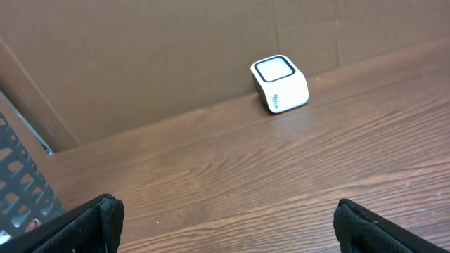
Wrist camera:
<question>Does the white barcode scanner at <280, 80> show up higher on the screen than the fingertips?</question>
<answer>yes</answer>
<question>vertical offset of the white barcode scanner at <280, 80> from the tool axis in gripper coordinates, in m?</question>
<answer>0.048 m down</answer>
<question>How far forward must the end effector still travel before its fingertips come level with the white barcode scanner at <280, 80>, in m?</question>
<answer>0.395 m</answer>
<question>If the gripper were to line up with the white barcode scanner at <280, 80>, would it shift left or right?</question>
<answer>right</answer>
